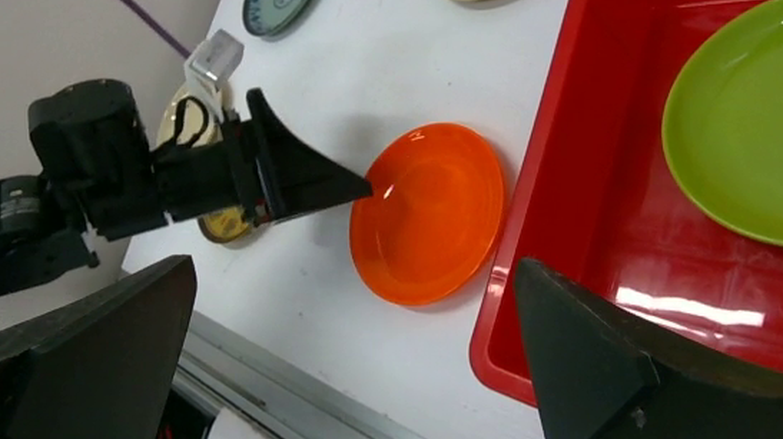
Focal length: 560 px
### Hey, is the orange plate at (425, 229) within 8.2 inches of your fingertips right now?
[a] Yes [b] No
b

